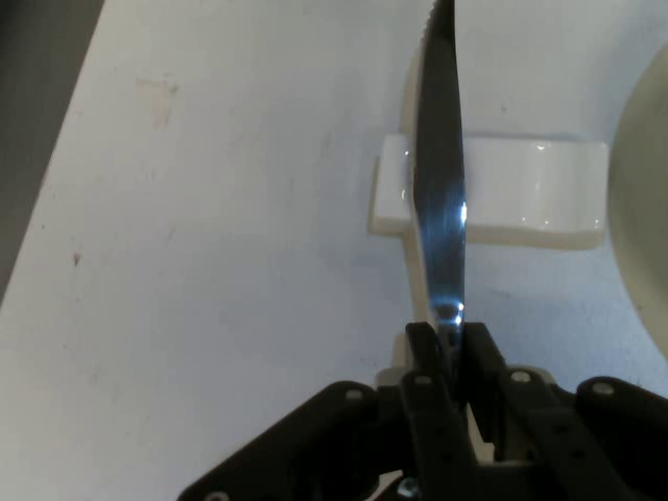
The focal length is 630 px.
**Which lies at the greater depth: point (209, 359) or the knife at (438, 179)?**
Point (209, 359).

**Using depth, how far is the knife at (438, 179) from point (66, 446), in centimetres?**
About 17 cm.

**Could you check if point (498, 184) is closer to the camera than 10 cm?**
No.

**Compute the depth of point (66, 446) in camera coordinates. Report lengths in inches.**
About 9 in.

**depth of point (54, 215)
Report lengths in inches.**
About 10 in.

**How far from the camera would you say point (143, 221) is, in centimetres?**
About 25 cm.

